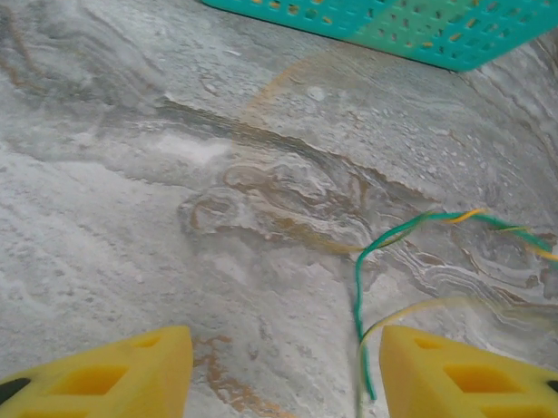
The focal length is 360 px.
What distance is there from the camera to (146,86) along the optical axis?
0.618ft

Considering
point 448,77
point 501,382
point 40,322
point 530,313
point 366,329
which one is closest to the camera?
point 501,382

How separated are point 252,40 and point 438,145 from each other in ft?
0.427

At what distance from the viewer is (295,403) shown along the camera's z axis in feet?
0.499

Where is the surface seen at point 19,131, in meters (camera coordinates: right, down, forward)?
(-0.122, -0.036, 0.166)

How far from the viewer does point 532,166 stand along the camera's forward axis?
0.230 metres

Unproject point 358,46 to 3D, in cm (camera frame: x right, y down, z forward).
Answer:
(5.2, -10.6, 23.2)

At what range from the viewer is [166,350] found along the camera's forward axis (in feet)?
0.250

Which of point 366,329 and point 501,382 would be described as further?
point 366,329

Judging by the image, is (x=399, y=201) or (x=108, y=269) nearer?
(x=108, y=269)

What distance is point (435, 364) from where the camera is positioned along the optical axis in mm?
69

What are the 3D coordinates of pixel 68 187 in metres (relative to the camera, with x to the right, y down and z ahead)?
(-0.097, -0.010, 0.162)

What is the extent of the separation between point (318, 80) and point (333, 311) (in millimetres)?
135

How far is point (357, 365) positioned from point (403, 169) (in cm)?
11.1

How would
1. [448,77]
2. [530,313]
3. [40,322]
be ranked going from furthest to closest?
[448,77], [530,313], [40,322]

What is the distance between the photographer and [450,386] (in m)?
0.061

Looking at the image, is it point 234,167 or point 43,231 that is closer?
point 43,231

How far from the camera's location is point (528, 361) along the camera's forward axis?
182 millimetres

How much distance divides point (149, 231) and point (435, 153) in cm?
16.9

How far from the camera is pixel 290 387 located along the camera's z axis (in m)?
0.154

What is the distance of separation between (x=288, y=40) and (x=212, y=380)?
194 mm

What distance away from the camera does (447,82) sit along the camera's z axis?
0.784 ft

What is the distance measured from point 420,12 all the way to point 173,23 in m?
0.138
